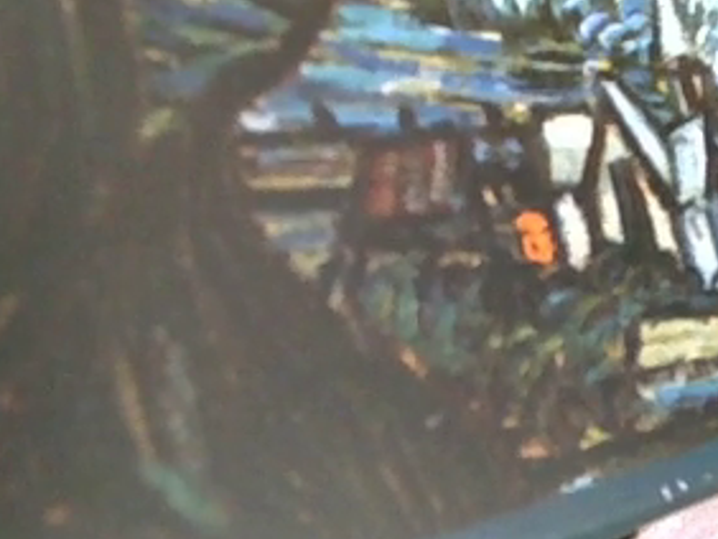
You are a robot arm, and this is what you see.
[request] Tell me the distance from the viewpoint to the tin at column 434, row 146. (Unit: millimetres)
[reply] 44 millimetres
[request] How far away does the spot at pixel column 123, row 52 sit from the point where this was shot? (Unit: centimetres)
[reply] 3.7 centimetres
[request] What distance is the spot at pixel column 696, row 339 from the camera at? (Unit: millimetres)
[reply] 52 millimetres
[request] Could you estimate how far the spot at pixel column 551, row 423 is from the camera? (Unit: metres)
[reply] 0.045 metres
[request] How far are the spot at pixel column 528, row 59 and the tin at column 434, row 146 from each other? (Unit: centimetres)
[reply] 0.8 centimetres
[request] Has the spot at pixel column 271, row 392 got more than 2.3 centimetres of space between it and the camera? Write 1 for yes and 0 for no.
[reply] 1
